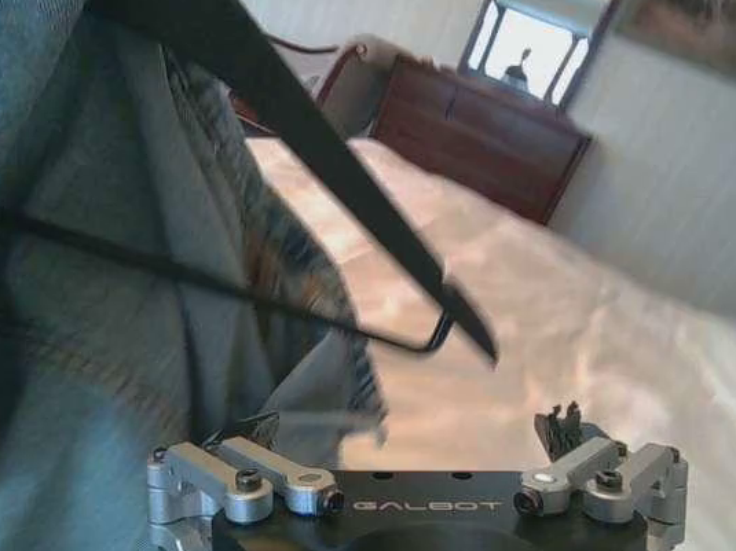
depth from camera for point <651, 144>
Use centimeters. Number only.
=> 299.5
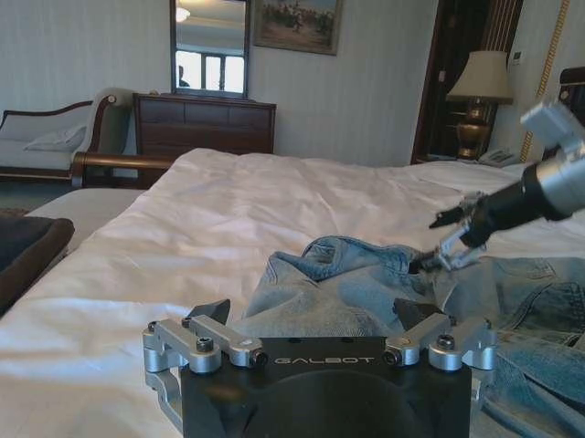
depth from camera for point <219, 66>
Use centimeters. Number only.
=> 329.7
